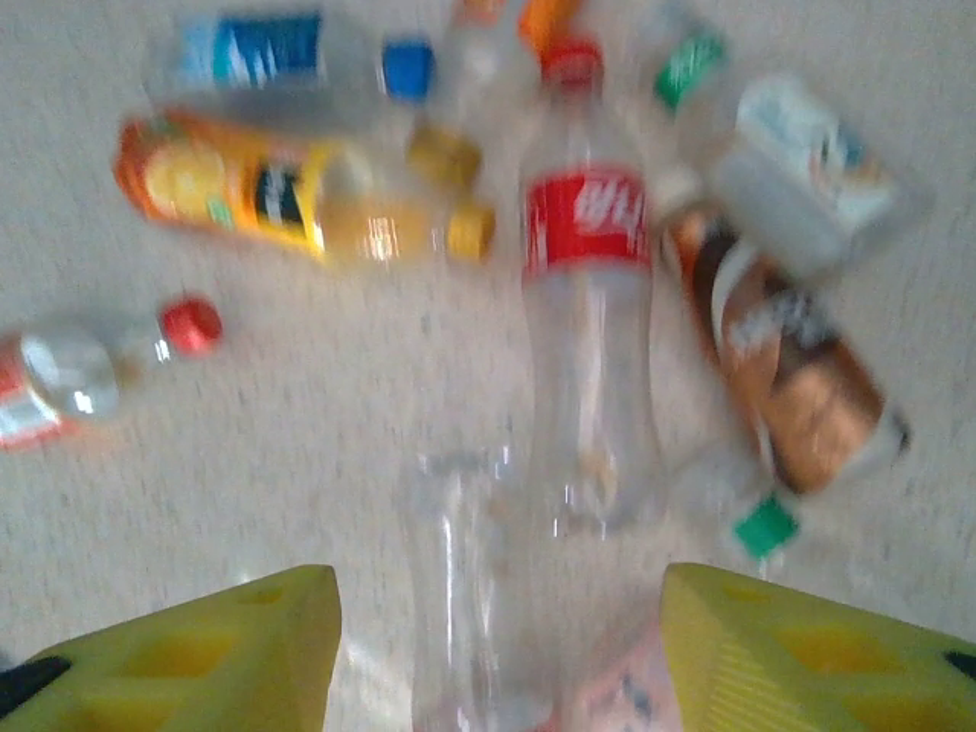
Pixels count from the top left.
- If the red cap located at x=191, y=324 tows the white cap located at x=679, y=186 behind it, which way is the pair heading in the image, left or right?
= left
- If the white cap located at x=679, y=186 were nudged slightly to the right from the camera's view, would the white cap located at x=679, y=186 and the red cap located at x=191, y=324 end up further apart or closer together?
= further apart
